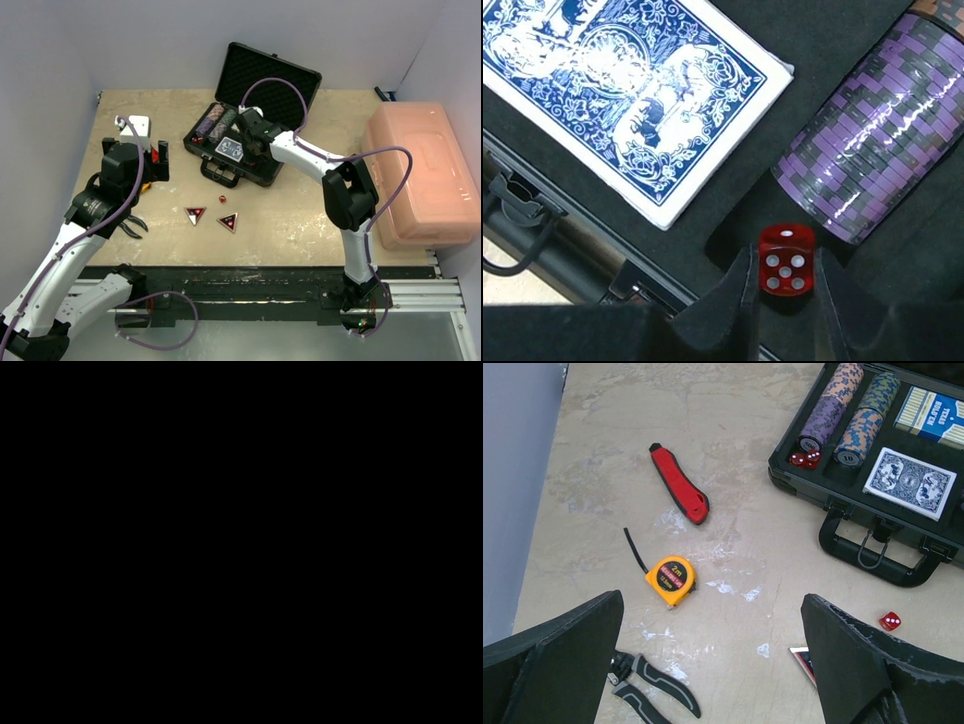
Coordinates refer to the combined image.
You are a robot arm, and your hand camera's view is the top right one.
Prompt: fingertips—the purple chips seen at 881,132 distance? (in millimetres)
Response: 47

Prompt: Give the distance from the end effector fingertips to the red die seen at 785,269. (in millimetres)
Response: 8

